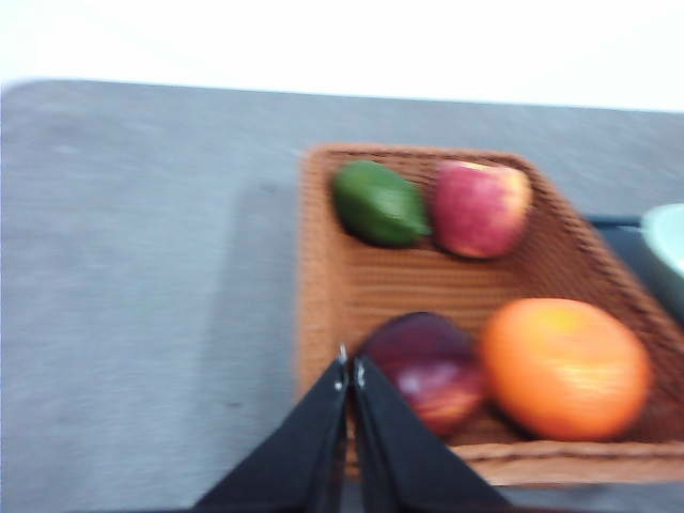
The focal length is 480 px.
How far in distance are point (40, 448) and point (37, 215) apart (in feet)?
0.758

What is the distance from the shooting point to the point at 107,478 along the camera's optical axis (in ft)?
0.764

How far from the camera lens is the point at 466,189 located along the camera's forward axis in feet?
1.124

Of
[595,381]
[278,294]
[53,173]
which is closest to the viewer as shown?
[595,381]

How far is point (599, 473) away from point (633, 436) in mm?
68

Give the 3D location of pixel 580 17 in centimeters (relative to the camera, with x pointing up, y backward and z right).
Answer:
(33.0, -67.6, 31.2)

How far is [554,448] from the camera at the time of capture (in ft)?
0.631

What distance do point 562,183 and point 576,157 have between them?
0.269ft

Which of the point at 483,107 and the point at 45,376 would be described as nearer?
the point at 45,376

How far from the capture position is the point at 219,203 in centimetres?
44.2

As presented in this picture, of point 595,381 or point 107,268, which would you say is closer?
point 595,381

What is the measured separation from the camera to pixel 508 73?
2.349 ft

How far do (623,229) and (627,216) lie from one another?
3.5 cm

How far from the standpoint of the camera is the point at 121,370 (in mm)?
285

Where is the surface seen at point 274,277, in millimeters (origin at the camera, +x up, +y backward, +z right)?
(-16, -363, -61)

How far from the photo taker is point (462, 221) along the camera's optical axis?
1.138 ft

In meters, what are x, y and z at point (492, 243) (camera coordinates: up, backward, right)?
(0.009, -0.350, 0.098)

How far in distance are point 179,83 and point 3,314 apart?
462 mm

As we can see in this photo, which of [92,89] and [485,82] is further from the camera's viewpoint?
[485,82]

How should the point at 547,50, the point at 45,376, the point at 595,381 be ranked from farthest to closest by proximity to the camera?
the point at 547,50 > the point at 45,376 > the point at 595,381

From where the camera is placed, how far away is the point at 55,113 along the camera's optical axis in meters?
0.570

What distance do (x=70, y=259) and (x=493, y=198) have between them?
31.1 centimetres

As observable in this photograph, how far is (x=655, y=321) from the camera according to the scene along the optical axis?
0.861 feet
